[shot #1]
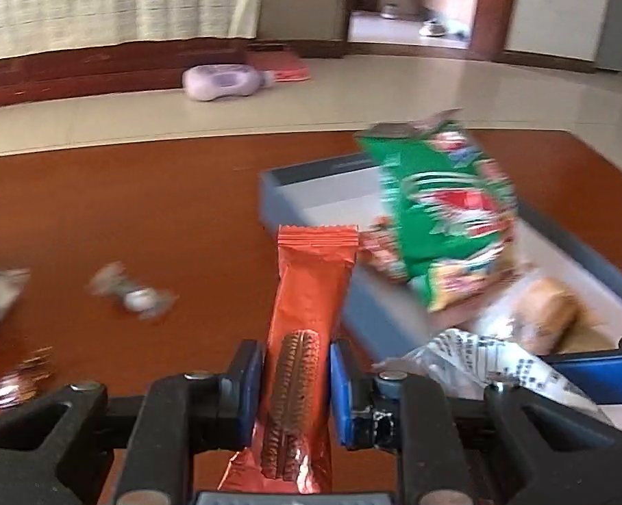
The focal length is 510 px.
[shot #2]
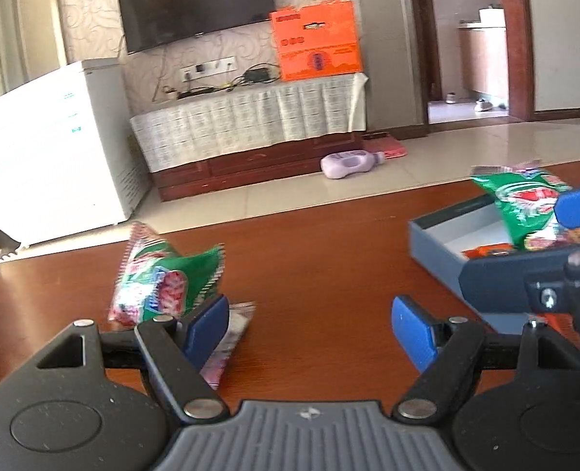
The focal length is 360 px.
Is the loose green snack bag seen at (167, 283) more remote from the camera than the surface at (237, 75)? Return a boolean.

false

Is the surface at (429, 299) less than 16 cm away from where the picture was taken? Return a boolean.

false

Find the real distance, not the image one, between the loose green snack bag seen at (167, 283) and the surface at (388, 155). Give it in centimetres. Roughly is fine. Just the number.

184

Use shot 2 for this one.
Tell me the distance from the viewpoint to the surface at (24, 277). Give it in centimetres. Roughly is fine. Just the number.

48

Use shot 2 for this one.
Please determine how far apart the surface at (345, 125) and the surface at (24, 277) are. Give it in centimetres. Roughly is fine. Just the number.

166

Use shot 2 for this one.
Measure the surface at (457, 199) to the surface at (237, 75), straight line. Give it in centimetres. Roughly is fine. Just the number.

193

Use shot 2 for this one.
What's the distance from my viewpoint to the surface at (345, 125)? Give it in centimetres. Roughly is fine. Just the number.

181

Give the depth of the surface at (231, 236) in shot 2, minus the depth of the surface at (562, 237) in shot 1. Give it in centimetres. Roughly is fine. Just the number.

13

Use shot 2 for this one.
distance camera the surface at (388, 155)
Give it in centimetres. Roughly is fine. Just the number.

193

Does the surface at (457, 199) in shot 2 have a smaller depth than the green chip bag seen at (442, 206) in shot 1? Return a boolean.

false

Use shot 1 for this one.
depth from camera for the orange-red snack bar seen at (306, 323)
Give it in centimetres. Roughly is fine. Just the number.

16

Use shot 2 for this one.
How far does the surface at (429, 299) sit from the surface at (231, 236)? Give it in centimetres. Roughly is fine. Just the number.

27

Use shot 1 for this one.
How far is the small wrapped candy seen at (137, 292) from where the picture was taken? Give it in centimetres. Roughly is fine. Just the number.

31

